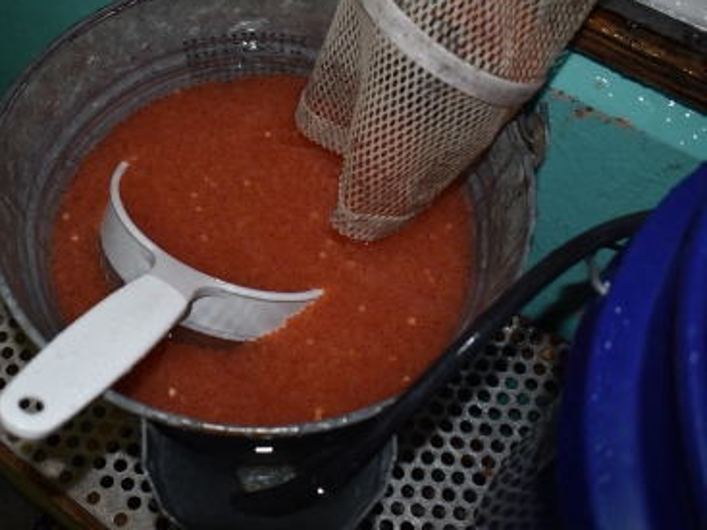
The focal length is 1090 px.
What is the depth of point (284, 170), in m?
0.899
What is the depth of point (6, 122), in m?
0.787
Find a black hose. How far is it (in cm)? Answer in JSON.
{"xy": [430, 380], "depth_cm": 63.8}
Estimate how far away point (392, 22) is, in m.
0.687
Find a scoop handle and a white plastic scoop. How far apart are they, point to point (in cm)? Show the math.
Scoop handle: pixel (89, 357), depth ~ 66.7 cm
White plastic scoop: pixel (133, 324), depth ~ 70.0 cm
Gap across the image ~ 2.9 cm
Depth gap = 70.0 - 66.7 = 3.3 cm
Straight-line distance = sqrt(gap across the image**2 + depth gap**2) = sqrt(2.9**2 + 3.3**2) = 4.4 cm
